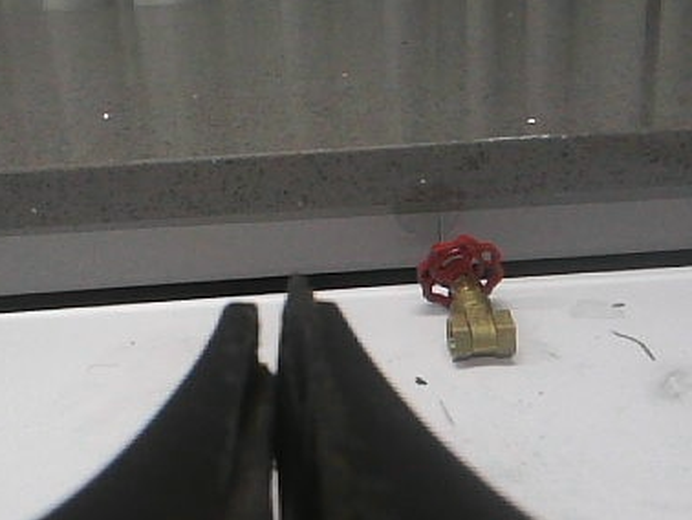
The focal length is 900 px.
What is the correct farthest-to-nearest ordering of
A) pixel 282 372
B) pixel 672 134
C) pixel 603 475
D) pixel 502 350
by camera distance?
pixel 672 134
pixel 502 350
pixel 603 475
pixel 282 372

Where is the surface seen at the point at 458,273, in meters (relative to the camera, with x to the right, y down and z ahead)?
(0.067, 0.008, 0.545)

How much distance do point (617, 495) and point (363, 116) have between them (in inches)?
12.25

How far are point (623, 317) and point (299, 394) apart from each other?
47.8 cm

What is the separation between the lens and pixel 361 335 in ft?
1.77

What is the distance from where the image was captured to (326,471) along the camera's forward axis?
82mm

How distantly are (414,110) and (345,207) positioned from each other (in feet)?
0.34

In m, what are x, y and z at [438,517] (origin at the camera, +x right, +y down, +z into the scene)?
(0.007, 0.020, 0.075)

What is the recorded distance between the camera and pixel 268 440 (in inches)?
3.96

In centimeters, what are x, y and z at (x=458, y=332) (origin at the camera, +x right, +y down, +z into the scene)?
(6.1, 3.9, 50.1)

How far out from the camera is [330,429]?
8.8cm

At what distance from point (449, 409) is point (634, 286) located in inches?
7.11

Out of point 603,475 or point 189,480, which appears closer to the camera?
point 189,480

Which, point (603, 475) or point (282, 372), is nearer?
point (282, 372)

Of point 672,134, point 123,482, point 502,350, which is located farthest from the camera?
point 672,134

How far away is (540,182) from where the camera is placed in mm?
579

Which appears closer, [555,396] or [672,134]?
[555,396]

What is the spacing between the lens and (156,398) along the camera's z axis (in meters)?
0.48

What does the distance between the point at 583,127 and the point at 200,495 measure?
541mm

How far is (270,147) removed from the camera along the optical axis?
57.0 cm

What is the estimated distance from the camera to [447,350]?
1.712 ft

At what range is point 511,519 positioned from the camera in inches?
3.01

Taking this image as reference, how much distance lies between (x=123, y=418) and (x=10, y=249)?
168mm
